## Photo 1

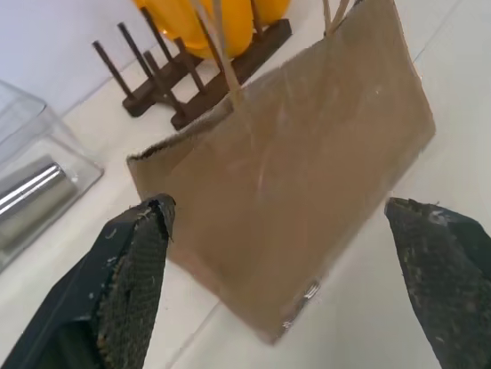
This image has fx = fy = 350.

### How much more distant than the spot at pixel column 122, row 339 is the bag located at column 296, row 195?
140 mm

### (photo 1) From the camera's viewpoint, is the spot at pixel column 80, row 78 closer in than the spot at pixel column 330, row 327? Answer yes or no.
No

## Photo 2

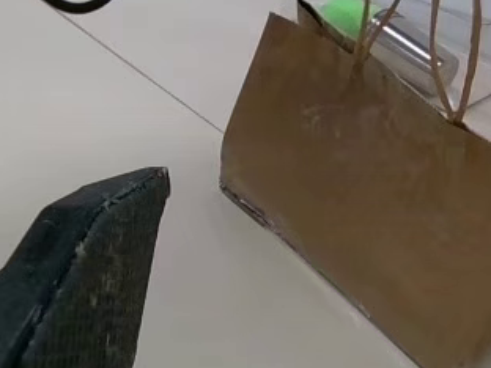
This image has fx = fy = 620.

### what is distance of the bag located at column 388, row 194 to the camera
308 mm

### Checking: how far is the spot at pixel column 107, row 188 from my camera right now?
89 mm

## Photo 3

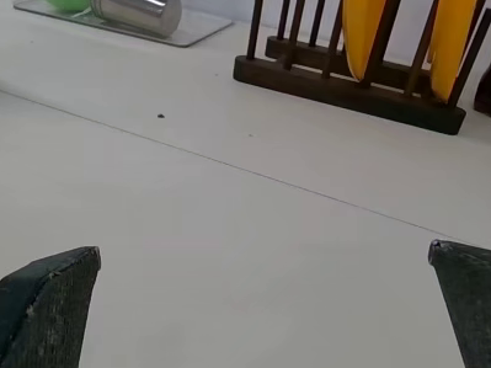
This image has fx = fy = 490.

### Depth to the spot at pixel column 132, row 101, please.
389 mm

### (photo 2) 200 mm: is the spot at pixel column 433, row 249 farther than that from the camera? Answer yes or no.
Yes

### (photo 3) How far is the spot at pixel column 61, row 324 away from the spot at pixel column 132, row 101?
328 mm

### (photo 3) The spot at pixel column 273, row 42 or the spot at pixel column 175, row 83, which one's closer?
The spot at pixel column 175, row 83

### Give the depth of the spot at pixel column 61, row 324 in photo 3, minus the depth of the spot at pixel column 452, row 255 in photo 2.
-208 mm

